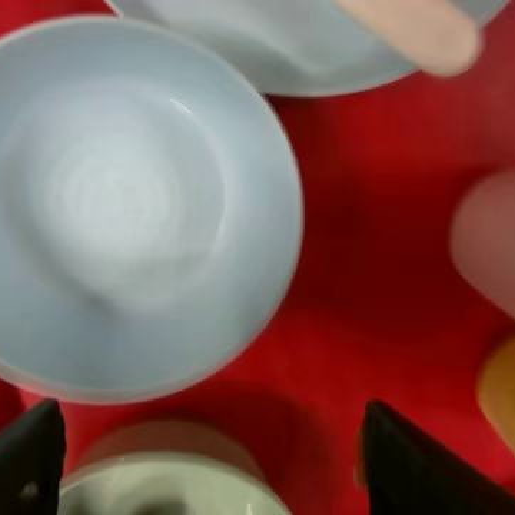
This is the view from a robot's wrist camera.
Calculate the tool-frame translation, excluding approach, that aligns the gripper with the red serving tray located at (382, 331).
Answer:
right by 7.5 cm, then down by 4.9 cm
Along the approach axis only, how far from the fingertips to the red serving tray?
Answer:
10.2 cm
